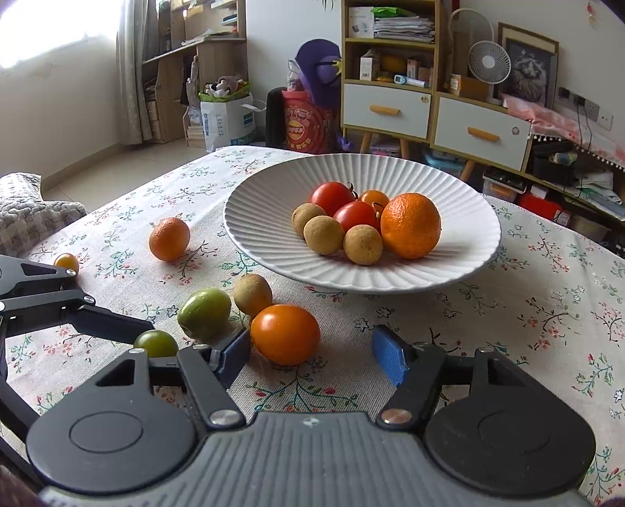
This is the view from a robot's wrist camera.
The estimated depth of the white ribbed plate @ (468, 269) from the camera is six inches.
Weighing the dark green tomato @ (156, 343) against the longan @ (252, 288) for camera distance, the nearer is the dark green tomato.
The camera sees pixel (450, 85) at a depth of thirty-three inches.
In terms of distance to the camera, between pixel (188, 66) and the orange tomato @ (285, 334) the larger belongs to pixel (188, 66).
